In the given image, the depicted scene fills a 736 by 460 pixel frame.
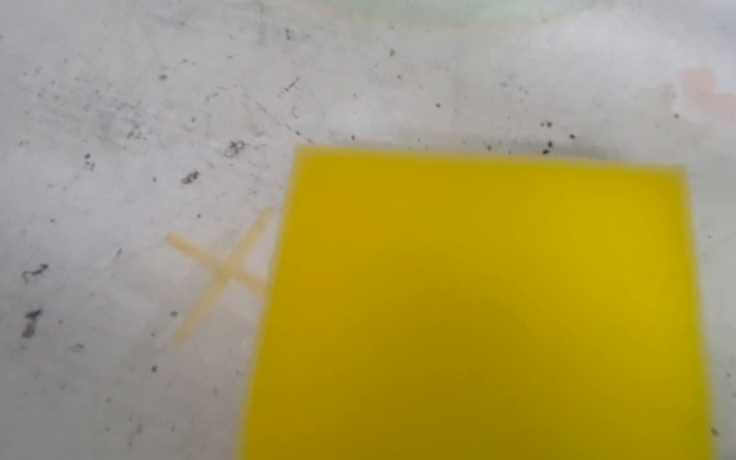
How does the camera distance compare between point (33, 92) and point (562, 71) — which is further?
point (33, 92)

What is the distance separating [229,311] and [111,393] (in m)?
0.025

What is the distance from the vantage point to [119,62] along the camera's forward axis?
6.33 inches

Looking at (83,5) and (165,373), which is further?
(83,5)

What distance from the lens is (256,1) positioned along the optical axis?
16.3cm

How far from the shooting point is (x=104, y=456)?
0.118 meters

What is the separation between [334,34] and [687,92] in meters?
0.092

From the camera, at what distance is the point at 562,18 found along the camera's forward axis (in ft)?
0.471

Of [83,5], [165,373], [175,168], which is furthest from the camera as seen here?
[83,5]

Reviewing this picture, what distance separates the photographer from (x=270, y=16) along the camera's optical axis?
160 mm

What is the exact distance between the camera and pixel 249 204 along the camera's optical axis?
0.446 feet

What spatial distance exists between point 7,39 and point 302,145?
8.9 cm

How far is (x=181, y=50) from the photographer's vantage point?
0.524 ft

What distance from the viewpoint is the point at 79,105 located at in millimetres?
157

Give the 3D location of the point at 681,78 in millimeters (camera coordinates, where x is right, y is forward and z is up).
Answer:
(78, 130, 36)

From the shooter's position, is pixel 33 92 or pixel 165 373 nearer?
pixel 165 373

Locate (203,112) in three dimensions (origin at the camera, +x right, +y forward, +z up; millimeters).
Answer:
(-39, 150, 27)

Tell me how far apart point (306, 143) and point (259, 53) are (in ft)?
0.101

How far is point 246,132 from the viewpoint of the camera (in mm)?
145

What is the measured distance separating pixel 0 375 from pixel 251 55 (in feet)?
0.280

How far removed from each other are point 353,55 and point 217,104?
36 mm

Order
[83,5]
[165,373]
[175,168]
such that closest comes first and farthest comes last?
[165,373] → [175,168] → [83,5]

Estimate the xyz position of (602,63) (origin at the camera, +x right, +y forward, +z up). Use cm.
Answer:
(6.0, 13.6, 4.0)
